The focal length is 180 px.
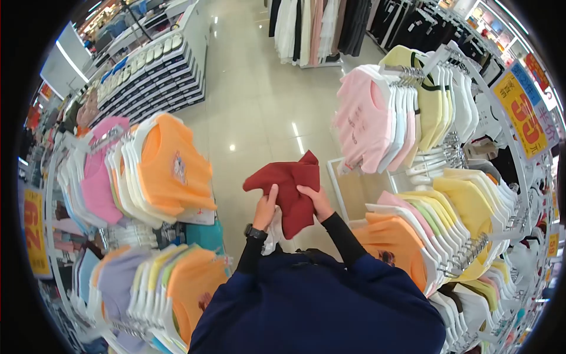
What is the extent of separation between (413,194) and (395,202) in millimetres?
115

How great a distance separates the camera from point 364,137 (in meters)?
0.728

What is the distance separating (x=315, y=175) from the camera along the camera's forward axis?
0.465m

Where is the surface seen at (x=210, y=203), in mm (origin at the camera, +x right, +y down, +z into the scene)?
(-495, 114, 954)

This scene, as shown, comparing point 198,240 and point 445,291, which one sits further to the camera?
point 198,240

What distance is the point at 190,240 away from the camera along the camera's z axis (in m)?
1.174

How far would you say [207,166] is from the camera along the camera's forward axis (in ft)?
3.344

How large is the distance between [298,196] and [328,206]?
80 millimetres

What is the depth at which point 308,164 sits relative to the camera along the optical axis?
0.460m

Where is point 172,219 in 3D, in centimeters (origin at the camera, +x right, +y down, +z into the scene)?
(-54.4, 15.8, 64.6)

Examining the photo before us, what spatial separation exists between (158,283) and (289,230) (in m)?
0.492

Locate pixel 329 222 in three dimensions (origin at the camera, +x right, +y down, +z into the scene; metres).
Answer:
(0.088, 0.105, 0.469)

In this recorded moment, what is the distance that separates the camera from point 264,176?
1.579 feet

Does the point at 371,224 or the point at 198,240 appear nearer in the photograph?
the point at 371,224

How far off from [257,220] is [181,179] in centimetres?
51.8

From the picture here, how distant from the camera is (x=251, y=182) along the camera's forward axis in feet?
1.717

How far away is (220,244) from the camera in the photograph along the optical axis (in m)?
1.223

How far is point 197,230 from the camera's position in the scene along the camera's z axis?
119.5 cm

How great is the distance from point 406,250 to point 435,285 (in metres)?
0.215

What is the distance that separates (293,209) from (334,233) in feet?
0.423
